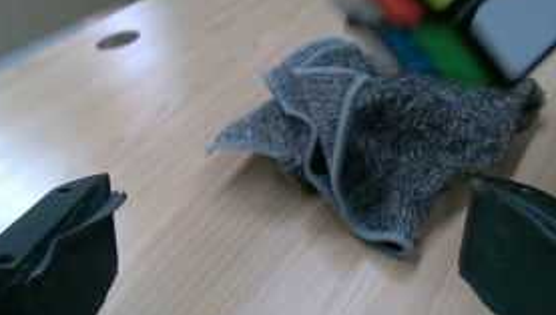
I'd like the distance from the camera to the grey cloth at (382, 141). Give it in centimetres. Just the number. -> 21.1
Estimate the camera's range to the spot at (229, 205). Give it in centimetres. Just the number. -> 23.8
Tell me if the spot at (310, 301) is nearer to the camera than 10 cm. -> no
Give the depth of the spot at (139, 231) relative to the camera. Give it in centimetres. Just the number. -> 22.9
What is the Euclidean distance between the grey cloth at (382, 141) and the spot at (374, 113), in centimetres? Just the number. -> 1.5
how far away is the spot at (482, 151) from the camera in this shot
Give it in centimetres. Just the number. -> 21.7
